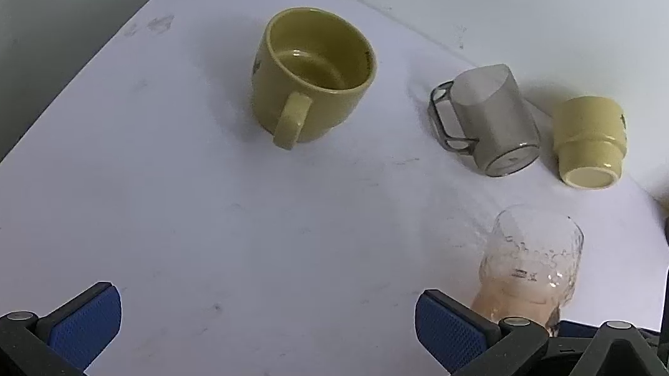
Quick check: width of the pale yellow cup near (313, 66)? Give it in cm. About 8.0cm, judging by the image.
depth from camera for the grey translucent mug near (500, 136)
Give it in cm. It's roughly 38.0cm from the lens.
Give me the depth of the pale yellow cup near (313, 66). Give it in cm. Roughly 37.6cm.
